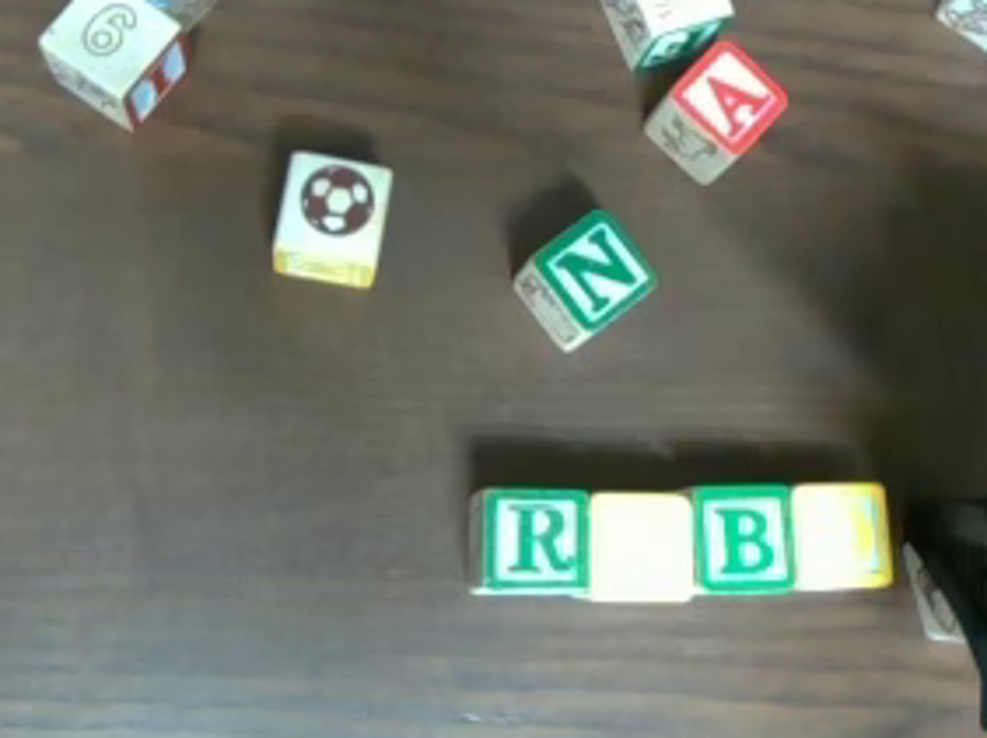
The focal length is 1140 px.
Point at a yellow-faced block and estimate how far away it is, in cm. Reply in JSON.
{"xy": [841, 522], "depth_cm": 33.1}
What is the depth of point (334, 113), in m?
0.368
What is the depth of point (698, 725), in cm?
34.0
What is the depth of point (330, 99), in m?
0.369
